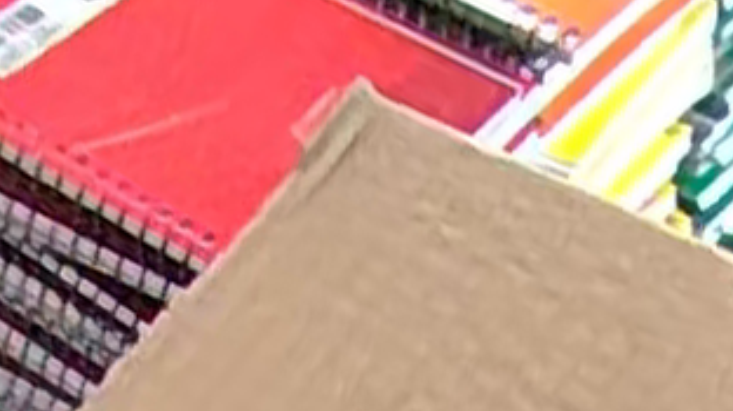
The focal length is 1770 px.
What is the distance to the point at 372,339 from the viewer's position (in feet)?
0.970

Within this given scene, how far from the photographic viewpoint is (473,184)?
1.010ft

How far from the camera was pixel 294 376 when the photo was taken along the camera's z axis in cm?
29.6

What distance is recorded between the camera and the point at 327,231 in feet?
1.016

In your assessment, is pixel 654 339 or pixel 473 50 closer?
pixel 654 339

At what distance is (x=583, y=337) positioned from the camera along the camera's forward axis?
0.939ft

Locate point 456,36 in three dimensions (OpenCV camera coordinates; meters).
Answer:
(0.021, -0.040, 0.416)

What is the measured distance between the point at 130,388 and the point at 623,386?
8.4cm

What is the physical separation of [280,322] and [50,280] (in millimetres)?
110

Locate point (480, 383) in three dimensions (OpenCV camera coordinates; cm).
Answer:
(1.9, 2.9, 28.6)

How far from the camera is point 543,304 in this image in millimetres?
291

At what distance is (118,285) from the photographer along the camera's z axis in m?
0.377

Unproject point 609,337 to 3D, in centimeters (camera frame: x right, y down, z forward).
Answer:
(3.9, 2.1, 28.5)

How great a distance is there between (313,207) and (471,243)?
3.0cm

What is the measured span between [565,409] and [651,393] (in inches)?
0.55

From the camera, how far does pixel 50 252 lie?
1.269 ft

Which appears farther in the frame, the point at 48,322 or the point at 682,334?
the point at 48,322

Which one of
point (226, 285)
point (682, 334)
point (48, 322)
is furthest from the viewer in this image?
point (48, 322)

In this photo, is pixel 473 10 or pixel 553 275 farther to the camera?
pixel 473 10

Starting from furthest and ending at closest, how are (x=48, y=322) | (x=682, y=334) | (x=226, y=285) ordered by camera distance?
(x=48, y=322) → (x=226, y=285) → (x=682, y=334)

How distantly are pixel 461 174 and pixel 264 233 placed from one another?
0.036 meters

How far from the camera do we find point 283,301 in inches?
11.98
